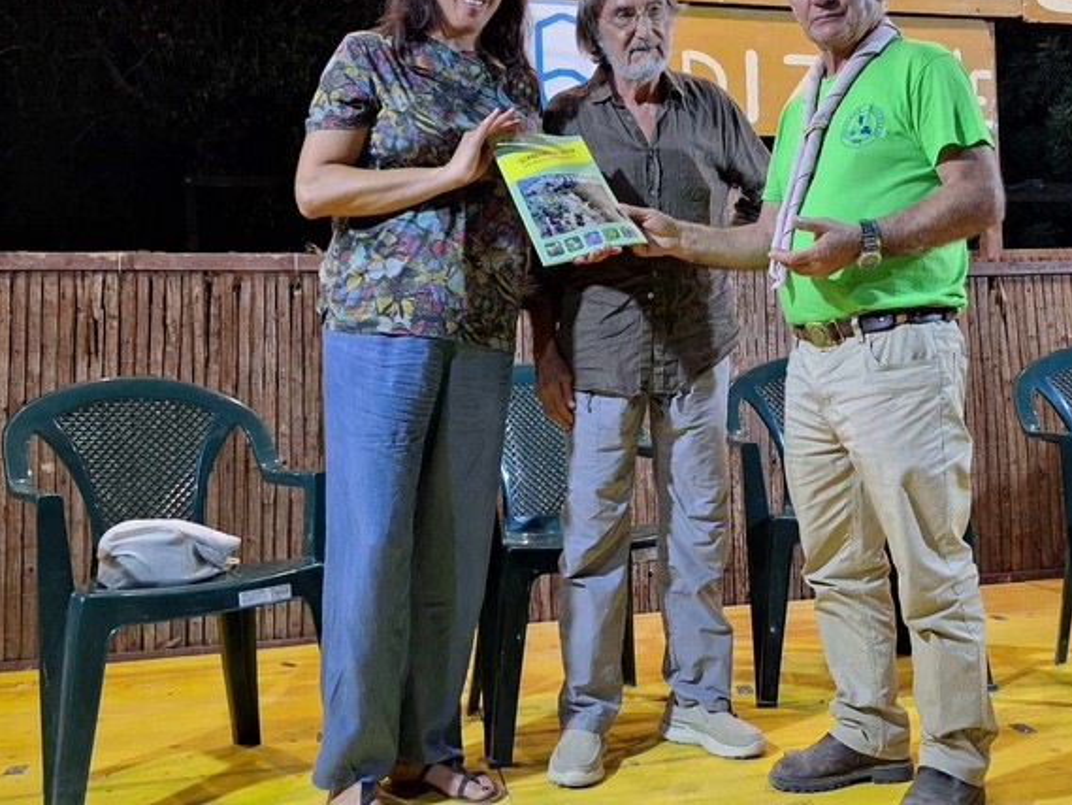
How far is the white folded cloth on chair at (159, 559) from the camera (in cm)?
252.5
